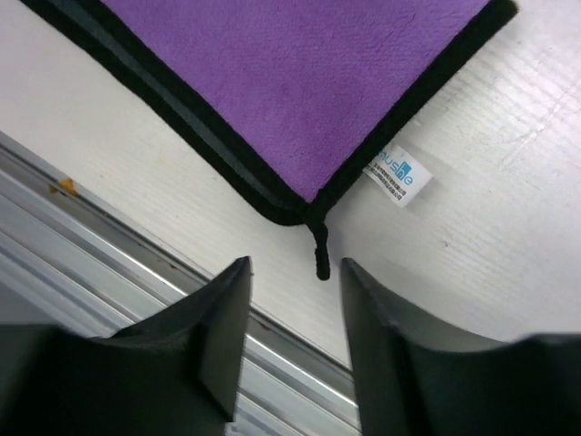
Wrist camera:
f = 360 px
The spot at pixel x=82, y=222 has a depth from the camera of 24.7 cm.
distance from the spot at pixel x=538, y=347 to the spot at pixel x=6, y=215 is roughly 32.6 cm
Of the spot at pixel x=420, y=27 and the spot at pixel x=262, y=233, the one sitting further away is the spot at pixel x=262, y=233.
